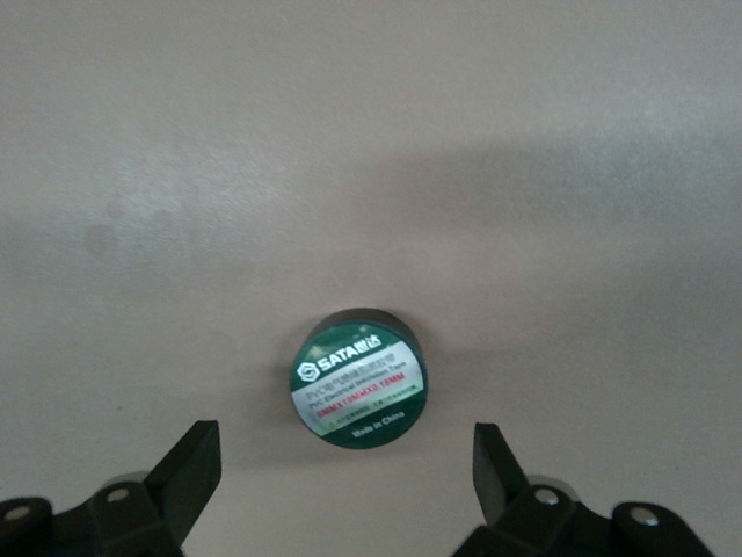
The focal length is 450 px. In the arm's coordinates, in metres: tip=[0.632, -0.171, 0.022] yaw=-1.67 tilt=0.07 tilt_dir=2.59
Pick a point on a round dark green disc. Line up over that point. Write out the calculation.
Round dark green disc: pixel (356, 374)
Going straight down, the gripper lands at: (348, 443)
Error right in the picture: about 0.004 m
Error up in the picture: about 0.029 m
Picture right, in the arm's axes = (cos(yaw), sin(yaw)) = (cos(-1.67), sin(-1.67)) = (-0.099, -0.995)
Picture up, in the arm's axes = (-sin(yaw), cos(yaw)) = (0.995, -0.099)
Move = error right * picture right + error up * picture up = 0.004 * (-0.099, -0.995) + 0.029 * (0.995, -0.099) = (0.028, -0.007) m
Goal = tip + move = (0.632, -0.171) + (0.028, -0.007) = (0.660, -0.178) m
Distance to move = sqrt(0.028^2 + (-0.007)^2) = 0.029 m
Lined up before moving (within 0.02 m)? 0.029 >= 0.02, so no
